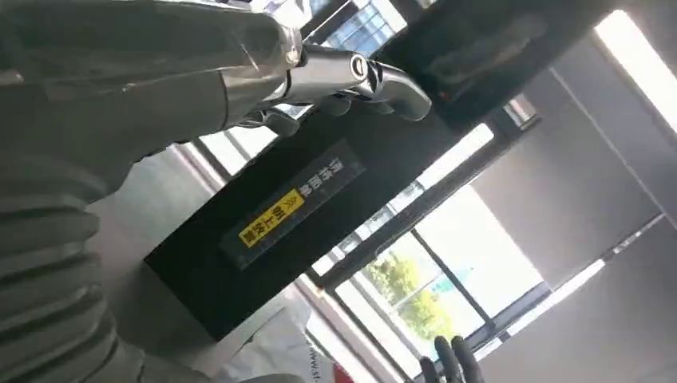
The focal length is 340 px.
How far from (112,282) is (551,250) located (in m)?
3.05

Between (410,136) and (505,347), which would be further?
(505,347)

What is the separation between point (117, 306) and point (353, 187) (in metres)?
0.30

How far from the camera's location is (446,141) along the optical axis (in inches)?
16.86

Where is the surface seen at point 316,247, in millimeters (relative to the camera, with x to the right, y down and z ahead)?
(-36, 70, 444)

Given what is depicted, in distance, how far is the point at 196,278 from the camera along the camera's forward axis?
0.46 meters

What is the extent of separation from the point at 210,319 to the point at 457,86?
442 mm

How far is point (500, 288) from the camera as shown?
9.331 feet

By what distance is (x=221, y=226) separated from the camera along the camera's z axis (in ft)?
1.47

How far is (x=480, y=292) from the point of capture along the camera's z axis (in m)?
2.85

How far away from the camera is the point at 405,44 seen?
41.6cm

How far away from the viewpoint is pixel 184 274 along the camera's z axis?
0.46m

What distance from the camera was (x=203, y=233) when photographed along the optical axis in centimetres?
44.9

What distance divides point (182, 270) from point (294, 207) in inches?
6.91

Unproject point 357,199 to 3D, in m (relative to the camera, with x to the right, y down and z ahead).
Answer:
(0.017, 0.008, 0.438)

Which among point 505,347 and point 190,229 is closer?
point 190,229

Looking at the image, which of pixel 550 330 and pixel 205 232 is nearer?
pixel 205 232

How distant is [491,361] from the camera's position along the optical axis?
2692 mm

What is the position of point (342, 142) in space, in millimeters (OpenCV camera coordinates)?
(-3, -65, 434)

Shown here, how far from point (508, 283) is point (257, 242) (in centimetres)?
290.2
